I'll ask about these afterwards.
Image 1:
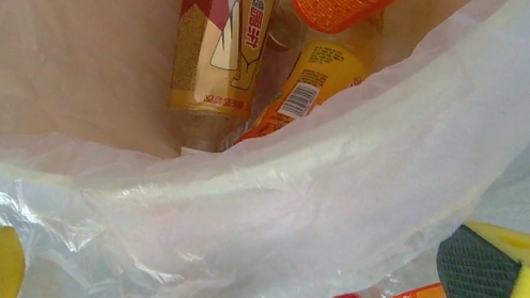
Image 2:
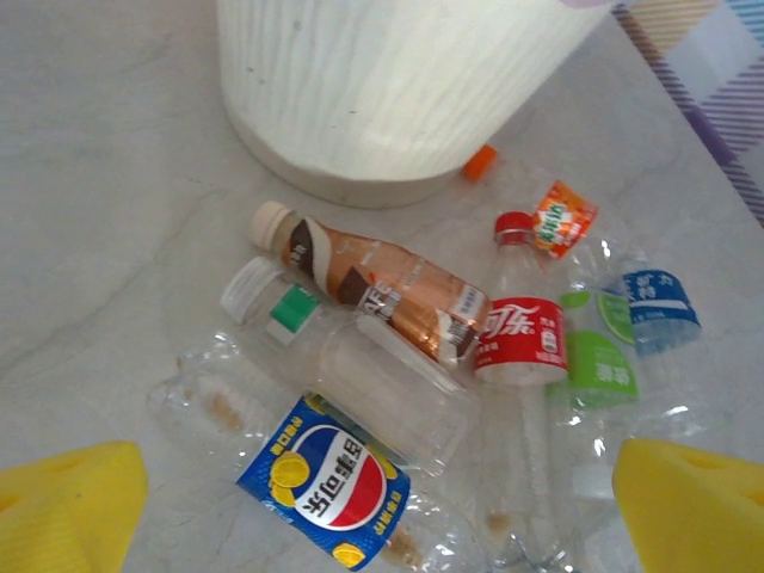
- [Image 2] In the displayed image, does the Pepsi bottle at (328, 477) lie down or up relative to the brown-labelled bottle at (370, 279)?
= down
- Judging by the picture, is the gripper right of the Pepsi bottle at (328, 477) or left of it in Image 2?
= right
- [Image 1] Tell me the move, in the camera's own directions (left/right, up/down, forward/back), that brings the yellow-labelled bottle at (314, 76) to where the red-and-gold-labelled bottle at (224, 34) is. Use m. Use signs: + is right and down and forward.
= (-0.069, -0.029, -0.023)
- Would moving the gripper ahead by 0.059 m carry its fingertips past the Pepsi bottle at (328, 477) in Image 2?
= No.
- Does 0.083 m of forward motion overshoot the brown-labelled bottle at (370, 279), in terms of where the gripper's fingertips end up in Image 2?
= No.
